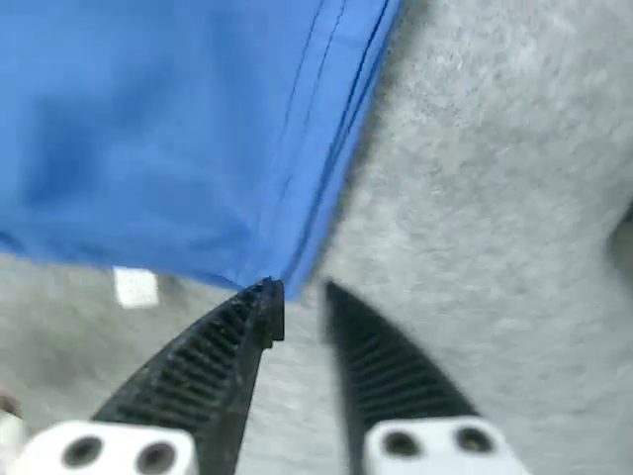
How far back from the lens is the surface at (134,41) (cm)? Roughly 16.4 cm
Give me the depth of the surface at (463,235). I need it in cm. Roughly 18.8 cm
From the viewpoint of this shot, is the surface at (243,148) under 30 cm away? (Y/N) Y
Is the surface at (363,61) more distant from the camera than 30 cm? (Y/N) N
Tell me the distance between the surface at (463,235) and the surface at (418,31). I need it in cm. Roughly 8.2 cm
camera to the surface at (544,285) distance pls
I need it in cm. Roughly 19.5 cm
